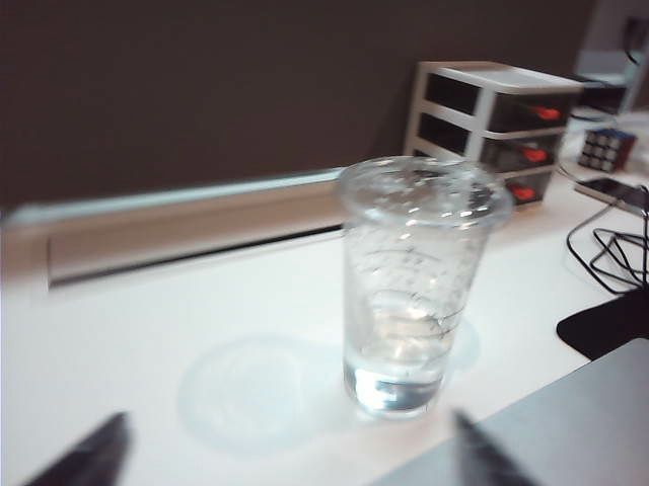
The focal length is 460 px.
(1) What distance is there between the point at column 421, row 229 and the cup at pixel column 418, row 285?
(1) 1.2 cm
(2) 2.0 cm
(3) 3.4 cm
Solution: 3
(2) what depth is the cup at pixel column 418, row 285 at
(1) 23.6 cm
(2) 14.3 cm
Solution: 1
(3) closer one? the point at column 421, row 229 / the point at column 80, row 324
(1) the point at column 80, row 324
(2) the point at column 421, row 229
Solution: 2
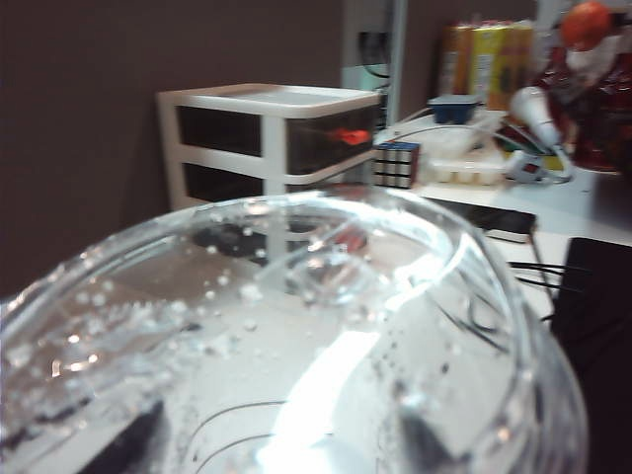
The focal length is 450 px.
(4) What distance is there between the point at column 462, row 135 and the point at column 313, row 179?
(1) 40.7 cm
(2) 88.3 cm
Solution: 1
(5) what depth is the point at column 242, row 37 at
(1) 90.9 cm
(2) 46.4 cm
Solution: 2
(6) closer one? the point at column 274, row 197 / the point at column 426, row 177
(1) the point at column 426, row 177
(2) the point at column 274, row 197
Solution: 2
